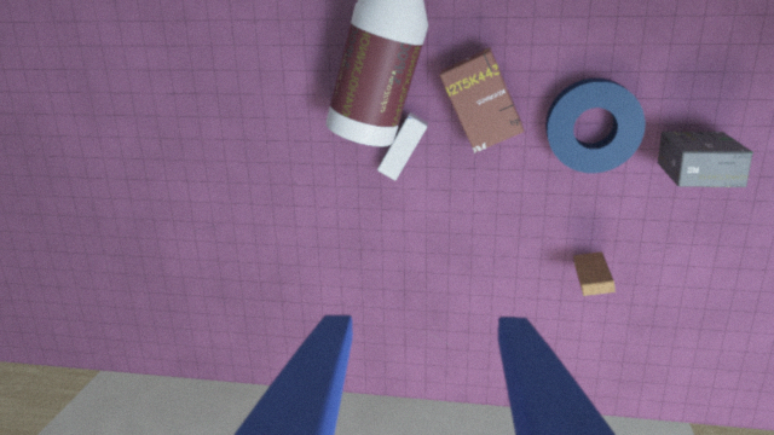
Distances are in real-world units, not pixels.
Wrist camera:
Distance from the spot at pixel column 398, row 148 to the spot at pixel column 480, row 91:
8.3 centimeters
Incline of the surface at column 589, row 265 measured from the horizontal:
90 deg
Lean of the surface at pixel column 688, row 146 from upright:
1 deg
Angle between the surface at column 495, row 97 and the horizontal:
0 deg
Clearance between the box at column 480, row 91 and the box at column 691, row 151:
10.5 centimeters
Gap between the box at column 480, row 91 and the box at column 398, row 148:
2.7 centimeters
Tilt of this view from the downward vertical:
24 deg
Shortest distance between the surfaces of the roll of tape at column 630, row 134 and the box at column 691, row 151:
1.7 centimeters
